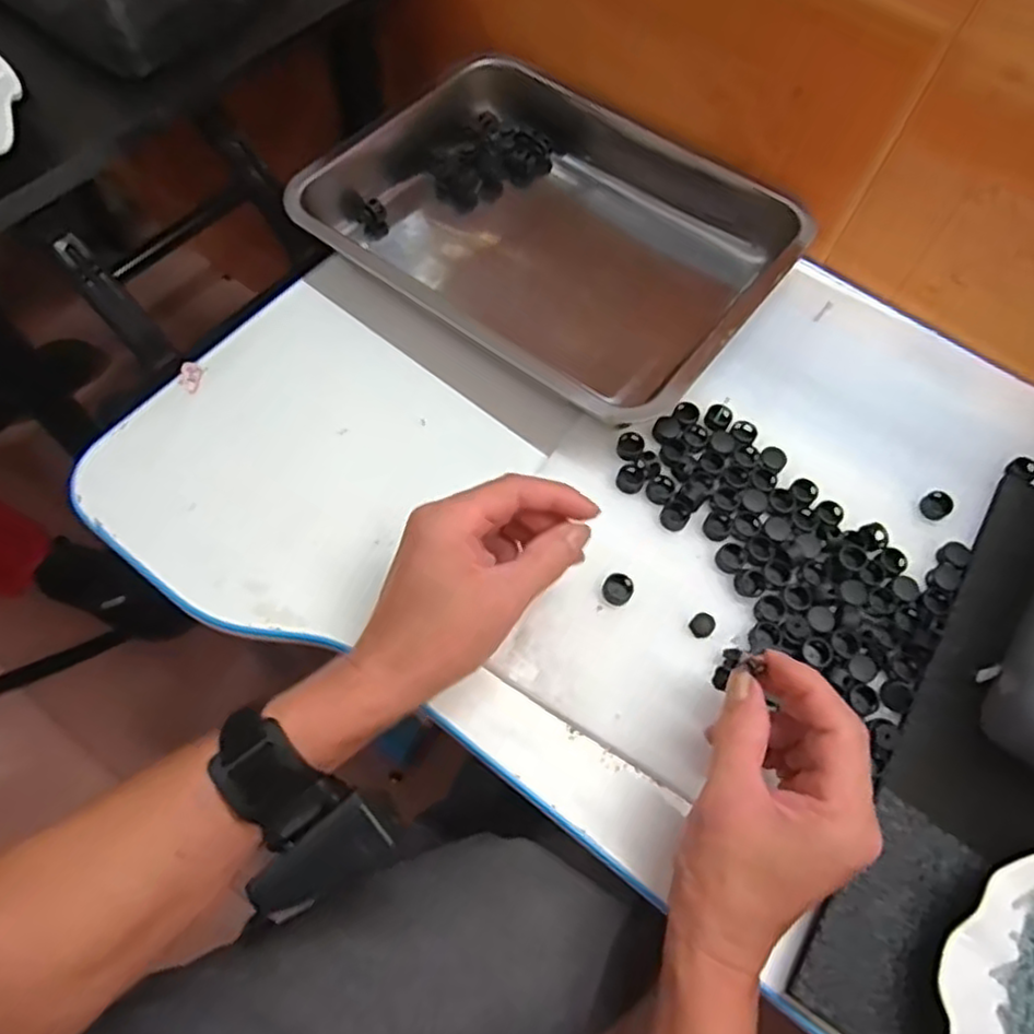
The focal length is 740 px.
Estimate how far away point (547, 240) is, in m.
0.505
